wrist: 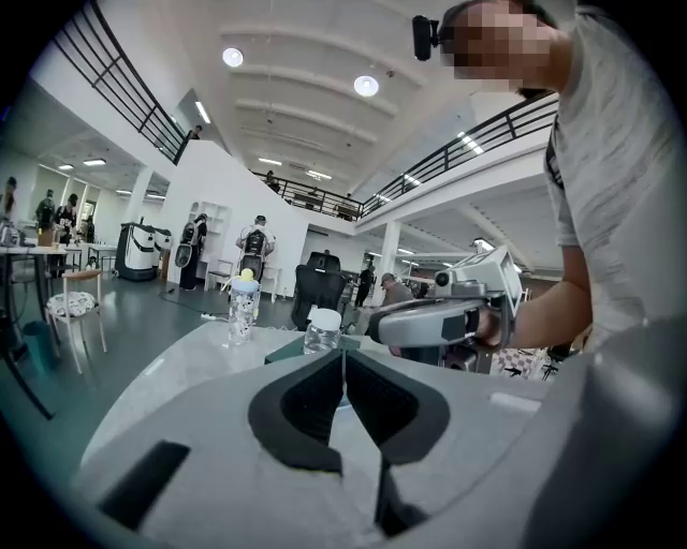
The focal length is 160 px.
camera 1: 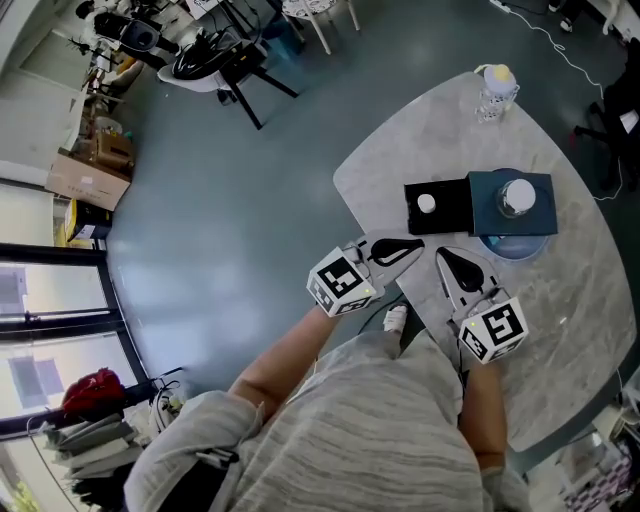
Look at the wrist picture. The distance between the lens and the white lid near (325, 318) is 34 centimetres.
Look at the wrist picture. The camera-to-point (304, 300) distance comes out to 165 centimetres.
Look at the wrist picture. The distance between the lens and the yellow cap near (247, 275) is 45 centimetres.
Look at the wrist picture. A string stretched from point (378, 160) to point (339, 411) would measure 597 centimetres.
